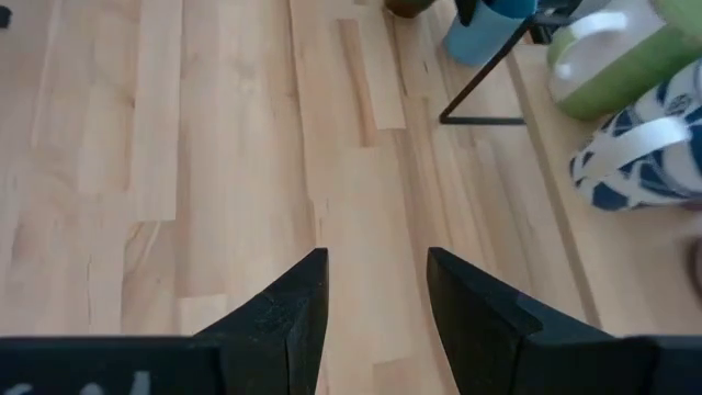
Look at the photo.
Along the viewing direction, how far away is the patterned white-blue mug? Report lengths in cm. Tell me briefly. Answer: Measured from the camera, the patterned white-blue mug is 20.8 cm away.
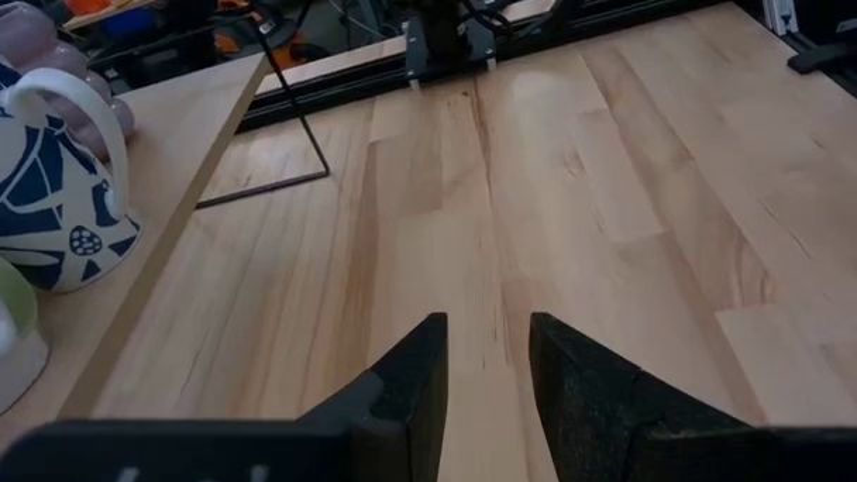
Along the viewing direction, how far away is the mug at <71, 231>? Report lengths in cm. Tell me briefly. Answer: Measured from the camera, the mug at <71, 231> is 23.4 cm away.
